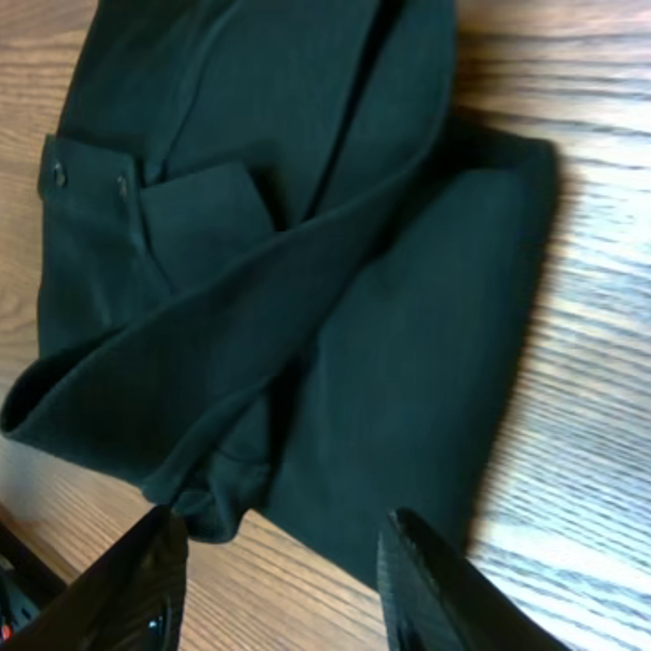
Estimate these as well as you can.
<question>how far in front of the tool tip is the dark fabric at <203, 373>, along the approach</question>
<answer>About 3.4 in.</answer>
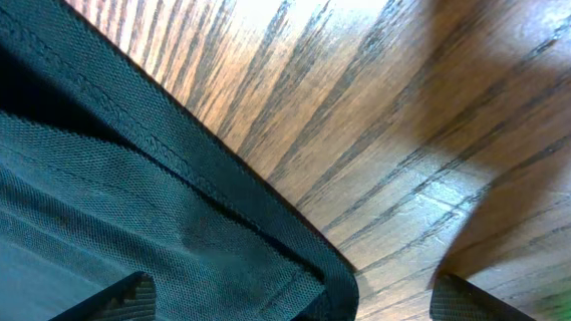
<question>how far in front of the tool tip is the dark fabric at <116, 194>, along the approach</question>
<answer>About 0.7 in.</answer>
